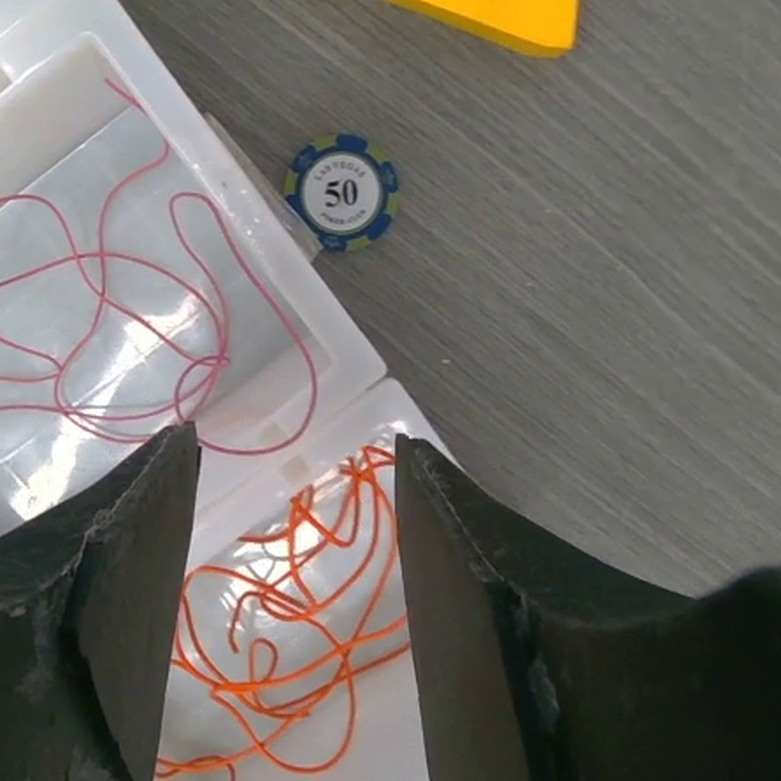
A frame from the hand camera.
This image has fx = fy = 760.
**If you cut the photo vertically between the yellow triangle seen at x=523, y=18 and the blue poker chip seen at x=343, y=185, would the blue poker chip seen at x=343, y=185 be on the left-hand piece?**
yes

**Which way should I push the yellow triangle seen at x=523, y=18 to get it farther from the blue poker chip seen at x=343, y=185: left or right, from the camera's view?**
right

